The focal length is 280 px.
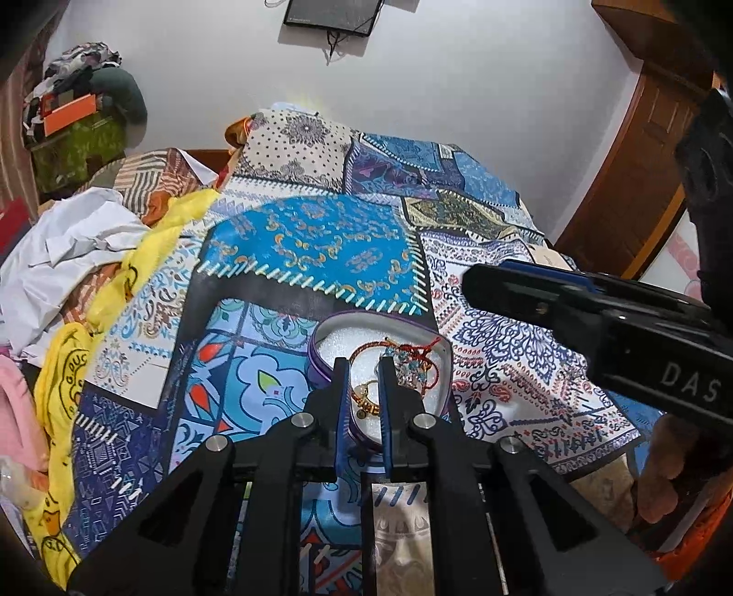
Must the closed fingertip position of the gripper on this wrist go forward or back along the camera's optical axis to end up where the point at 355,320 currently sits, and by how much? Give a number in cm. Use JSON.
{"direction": "forward", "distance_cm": 6.9}

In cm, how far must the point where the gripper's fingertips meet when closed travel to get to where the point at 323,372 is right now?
4.2

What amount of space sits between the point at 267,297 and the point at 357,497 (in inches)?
6.21

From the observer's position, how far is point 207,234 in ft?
0.761

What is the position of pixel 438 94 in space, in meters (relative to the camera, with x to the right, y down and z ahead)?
(0.366, -1.042, 1.154)

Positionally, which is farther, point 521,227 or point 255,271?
point 521,227

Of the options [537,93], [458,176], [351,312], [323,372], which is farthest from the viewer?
[537,93]

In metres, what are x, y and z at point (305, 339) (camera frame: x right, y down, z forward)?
(-0.046, 0.033, 0.205)

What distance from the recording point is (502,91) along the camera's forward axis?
113.1cm

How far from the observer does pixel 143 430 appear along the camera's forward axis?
0.143 metres

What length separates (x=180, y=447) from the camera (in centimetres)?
13.0

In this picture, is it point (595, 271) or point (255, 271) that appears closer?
point (255, 271)

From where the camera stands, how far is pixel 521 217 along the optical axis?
663 millimetres

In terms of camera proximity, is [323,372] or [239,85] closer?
[323,372]

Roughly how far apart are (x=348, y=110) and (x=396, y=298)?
1.311 meters

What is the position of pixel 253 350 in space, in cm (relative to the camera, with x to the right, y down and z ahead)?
(-8.0, 3.9, 18.4)

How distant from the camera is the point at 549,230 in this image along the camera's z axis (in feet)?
6.499

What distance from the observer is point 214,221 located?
0.383 meters

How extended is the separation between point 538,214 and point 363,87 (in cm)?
159.1

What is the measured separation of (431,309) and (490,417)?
128 millimetres

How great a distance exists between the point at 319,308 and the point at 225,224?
0.424ft

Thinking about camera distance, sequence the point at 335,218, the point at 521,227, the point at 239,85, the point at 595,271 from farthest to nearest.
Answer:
the point at 595,271 → the point at 239,85 → the point at 521,227 → the point at 335,218

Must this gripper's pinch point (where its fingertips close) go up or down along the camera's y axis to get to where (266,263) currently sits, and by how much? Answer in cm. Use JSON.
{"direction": "up", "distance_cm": 6.2}

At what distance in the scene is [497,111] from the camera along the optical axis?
1.231m

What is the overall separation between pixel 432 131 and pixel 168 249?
4.786 ft

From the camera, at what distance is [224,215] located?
401 millimetres

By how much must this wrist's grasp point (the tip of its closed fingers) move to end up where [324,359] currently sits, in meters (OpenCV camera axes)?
(-0.027, 0.006, 0.044)
